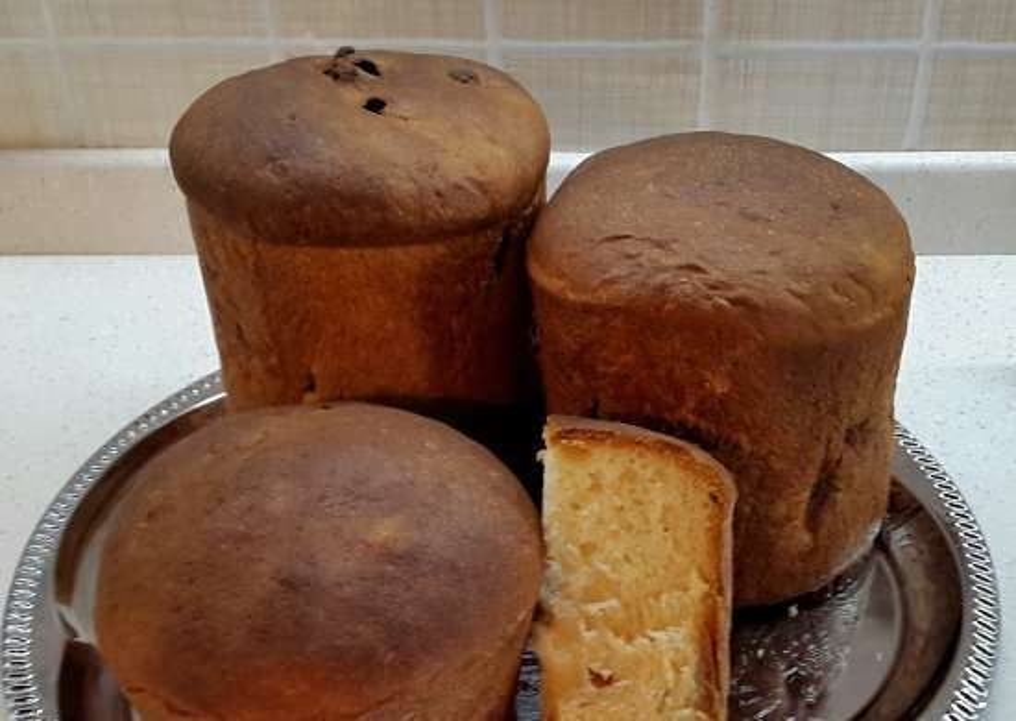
> Before I do anything, I need to know how wide the round loaf of bread seen at <736, 329> is.
a) 0.02 metres b) 0.07 metres c) 0.13 metres d) 0.04 metres
c
